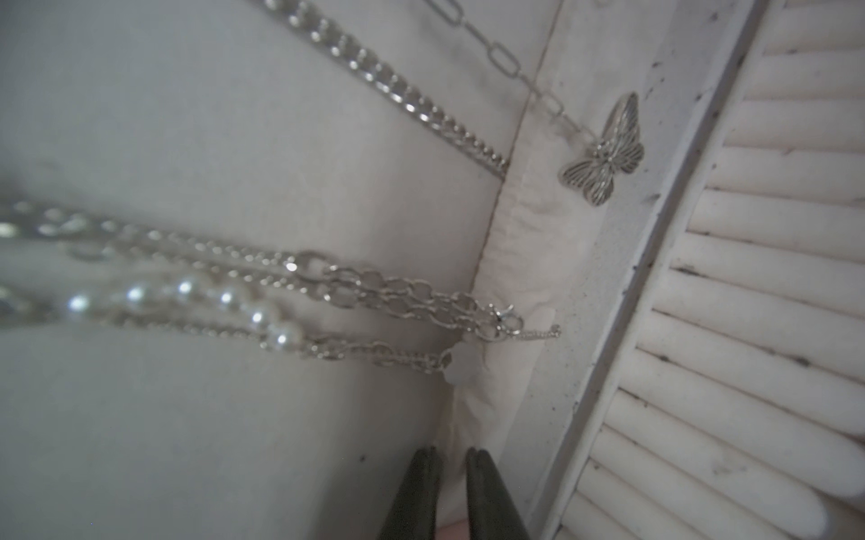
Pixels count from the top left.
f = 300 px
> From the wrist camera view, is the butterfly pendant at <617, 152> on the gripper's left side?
Nope
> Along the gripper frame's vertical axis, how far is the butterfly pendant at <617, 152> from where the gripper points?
Up 7.9 centimeters
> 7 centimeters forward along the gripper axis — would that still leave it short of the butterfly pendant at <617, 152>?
Nope
